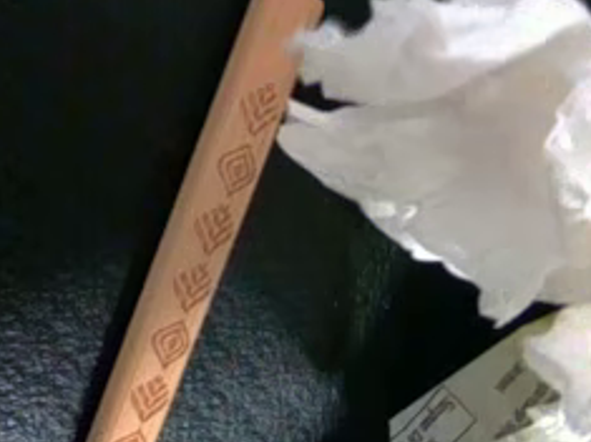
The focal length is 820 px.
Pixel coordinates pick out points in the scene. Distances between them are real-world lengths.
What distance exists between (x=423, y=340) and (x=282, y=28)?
2.03 inches

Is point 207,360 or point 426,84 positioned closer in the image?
point 426,84

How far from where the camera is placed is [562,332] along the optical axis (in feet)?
0.252

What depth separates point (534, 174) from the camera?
0.078m

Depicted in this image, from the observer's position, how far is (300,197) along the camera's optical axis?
0.105 metres

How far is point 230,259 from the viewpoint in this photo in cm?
10.2

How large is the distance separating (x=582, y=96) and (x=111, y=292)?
55mm

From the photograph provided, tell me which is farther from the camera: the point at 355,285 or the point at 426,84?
the point at 355,285

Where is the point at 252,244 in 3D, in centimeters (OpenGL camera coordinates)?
(-0.6, -0.3, -10.3)

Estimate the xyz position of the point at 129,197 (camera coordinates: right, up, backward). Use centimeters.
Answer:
(-2.0, 0.3, -9.4)

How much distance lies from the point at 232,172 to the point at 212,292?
1.4cm

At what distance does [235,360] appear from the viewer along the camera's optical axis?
0.106m

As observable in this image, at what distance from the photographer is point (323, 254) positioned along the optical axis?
10.9 centimetres

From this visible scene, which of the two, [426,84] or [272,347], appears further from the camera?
[272,347]

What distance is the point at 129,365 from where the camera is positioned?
0.306 feet

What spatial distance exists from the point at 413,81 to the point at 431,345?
0.054 meters

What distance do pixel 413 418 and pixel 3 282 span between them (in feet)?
0.195

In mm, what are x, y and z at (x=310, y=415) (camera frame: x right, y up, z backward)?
(2, -27, -114)

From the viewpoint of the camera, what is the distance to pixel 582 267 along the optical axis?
77 mm

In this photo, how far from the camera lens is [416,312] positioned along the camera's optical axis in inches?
4.66

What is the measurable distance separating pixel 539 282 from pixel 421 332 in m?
0.038
